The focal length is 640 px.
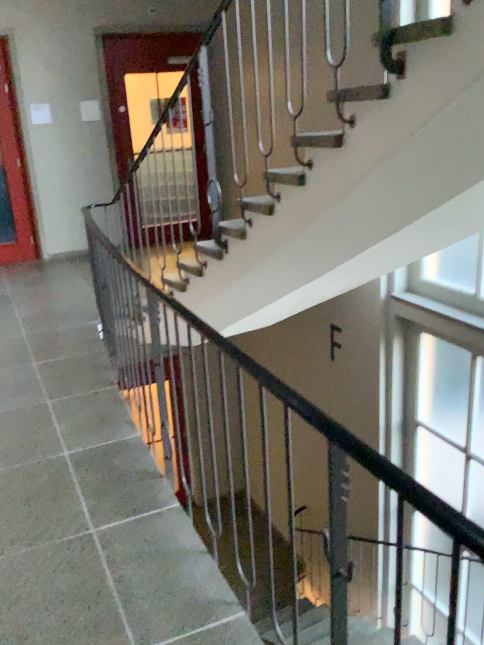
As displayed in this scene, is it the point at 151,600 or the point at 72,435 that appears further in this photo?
the point at 72,435

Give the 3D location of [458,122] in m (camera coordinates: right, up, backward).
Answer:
(0.67, 0.62, -1.98)

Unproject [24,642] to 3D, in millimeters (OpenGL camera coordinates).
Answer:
(-686, -1011, -2014)

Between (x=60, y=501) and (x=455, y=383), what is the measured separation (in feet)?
10.7

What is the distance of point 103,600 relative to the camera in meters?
2.17

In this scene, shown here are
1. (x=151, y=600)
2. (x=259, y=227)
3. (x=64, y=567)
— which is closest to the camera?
(x=151, y=600)

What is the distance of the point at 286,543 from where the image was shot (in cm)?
146

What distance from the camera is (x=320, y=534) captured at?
1.40 metres

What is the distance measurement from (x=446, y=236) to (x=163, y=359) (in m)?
1.54

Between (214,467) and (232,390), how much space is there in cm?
39

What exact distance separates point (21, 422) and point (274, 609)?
2133 millimetres

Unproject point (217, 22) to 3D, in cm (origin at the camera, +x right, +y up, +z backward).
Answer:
(-12, 142, -302)

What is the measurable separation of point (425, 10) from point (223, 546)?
71.2 inches

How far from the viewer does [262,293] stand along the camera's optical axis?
12.1 ft

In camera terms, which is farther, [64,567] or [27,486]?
[27,486]

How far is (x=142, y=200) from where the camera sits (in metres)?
4.24

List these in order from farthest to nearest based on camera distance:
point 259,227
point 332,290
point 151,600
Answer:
point 332,290 > point 259,227 > point 151,600

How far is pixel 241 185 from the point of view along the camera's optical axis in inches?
123

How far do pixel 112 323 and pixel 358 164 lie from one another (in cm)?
195

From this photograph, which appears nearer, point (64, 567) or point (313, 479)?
point (313, 479)

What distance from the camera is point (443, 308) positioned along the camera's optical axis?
190 inches

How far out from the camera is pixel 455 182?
2.34m

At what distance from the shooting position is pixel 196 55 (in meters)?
3.33
